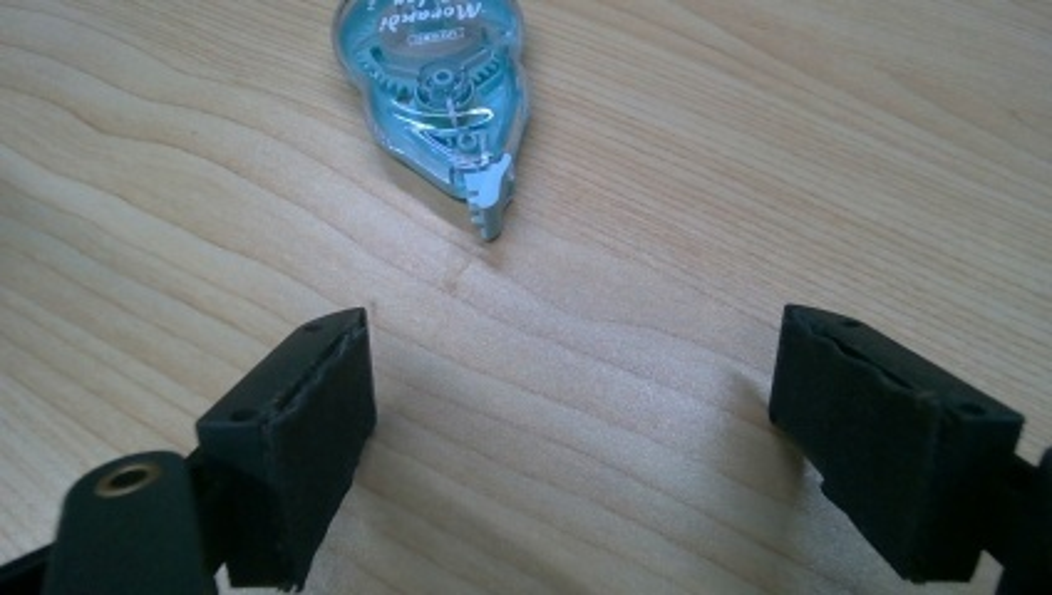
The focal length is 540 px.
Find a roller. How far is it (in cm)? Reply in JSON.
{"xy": [435, 75], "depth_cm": 13.1}
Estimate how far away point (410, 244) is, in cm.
12.3
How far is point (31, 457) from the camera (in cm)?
10.0
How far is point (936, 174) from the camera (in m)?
0.134
